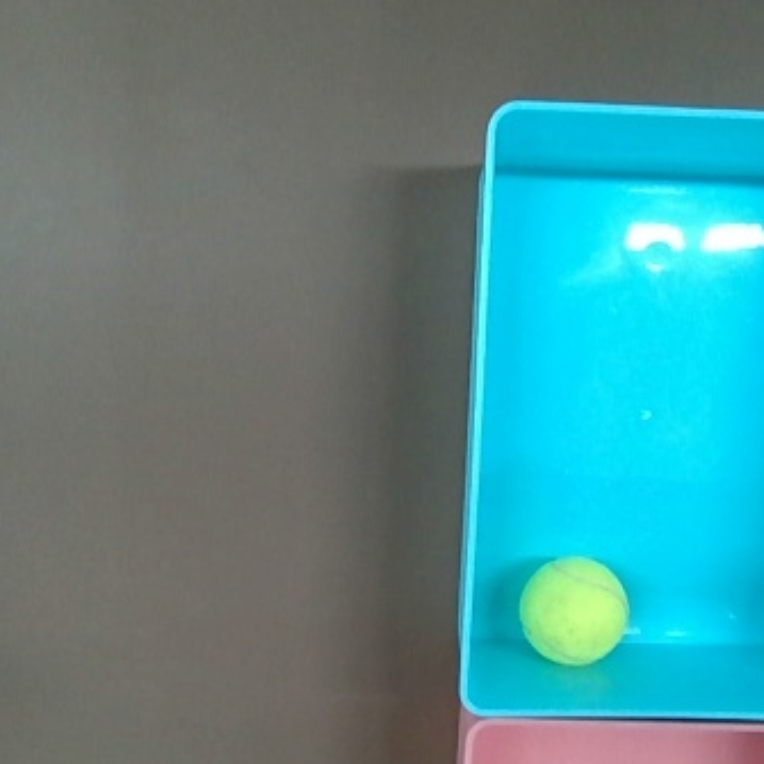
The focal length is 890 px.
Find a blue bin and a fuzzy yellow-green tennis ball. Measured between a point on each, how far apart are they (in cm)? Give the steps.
Blue bin: at (712, 283), depth ≈ 54.5 cm
Fuzzy yellow-green tennis ball: at (575, 603), depth ≈ 53.3 cm
Offset in the image plane ≈ 21.5 cm
Depth offset = 54.5 - 53.3 = 1.2 cm
Total distance = sqrt(offset in the image plane^2 + depth offset^2) = sqrt(21.5^2 + 1.2^2) = 21.5 cm
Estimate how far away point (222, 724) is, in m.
0.589
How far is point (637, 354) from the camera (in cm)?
55.2
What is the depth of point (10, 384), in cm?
54.5
